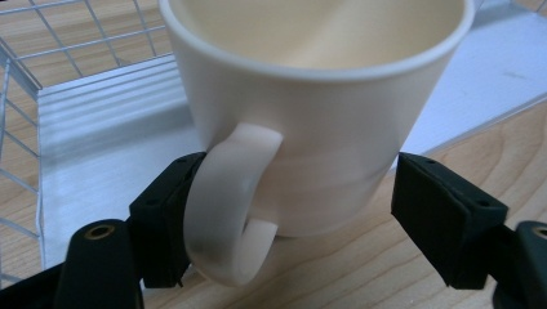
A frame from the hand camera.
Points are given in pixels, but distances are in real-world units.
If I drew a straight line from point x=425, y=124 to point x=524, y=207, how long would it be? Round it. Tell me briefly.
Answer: It's about 7 cm.
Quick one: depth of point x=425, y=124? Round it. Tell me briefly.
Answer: Point x=425, y=124 sits about 17 cm away.
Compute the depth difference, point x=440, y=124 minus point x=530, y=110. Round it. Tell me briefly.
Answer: My estimate is -3 cm.
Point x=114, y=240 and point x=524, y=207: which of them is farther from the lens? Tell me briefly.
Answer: Looks like point x=524, y=207.
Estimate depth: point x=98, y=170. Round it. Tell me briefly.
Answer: Approximately 15 cm.
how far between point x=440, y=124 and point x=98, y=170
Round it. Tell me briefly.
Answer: Roughly 20 cm in a straight line.
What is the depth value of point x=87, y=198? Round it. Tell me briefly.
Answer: Looks like 14 cm.
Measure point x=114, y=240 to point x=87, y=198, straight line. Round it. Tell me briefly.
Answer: About 10 cm.
